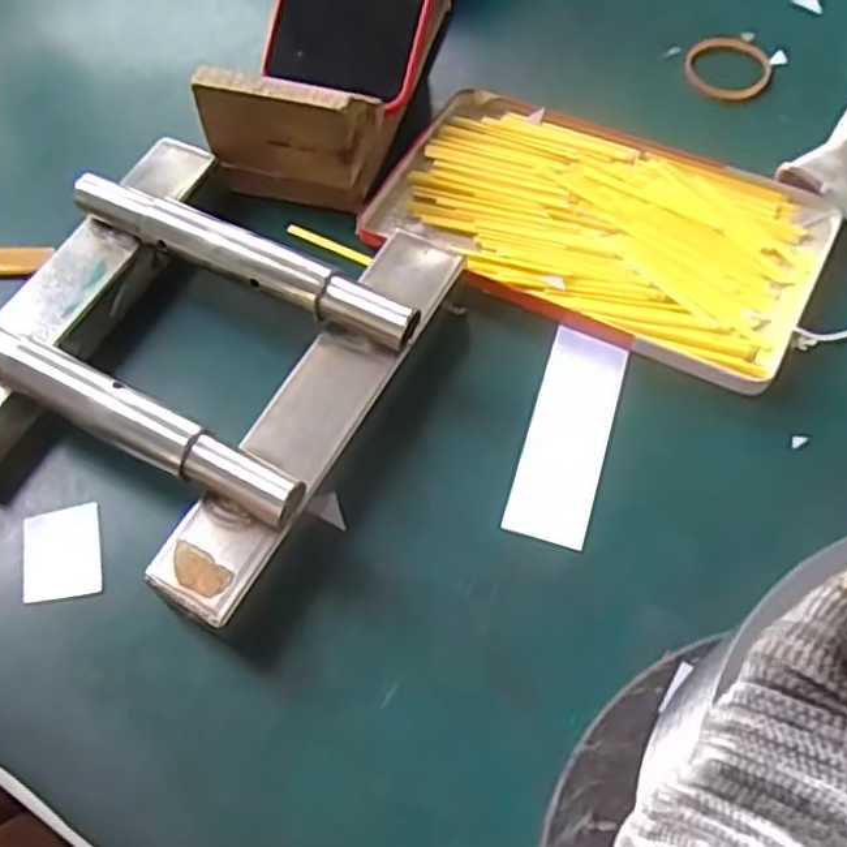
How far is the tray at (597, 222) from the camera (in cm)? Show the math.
Endpoints: (407, 151), (805, 310)
Actual size ≈ 20.9 cm
Size in pixels = sqrt((805 - 407)^2 + (310 - 151)^2) = 429 px
Focal length ≈ 840 px
Distance from the camera = focal length * actual size / size in pixels = 840 * 20.9 / 429 = 40.9 cm
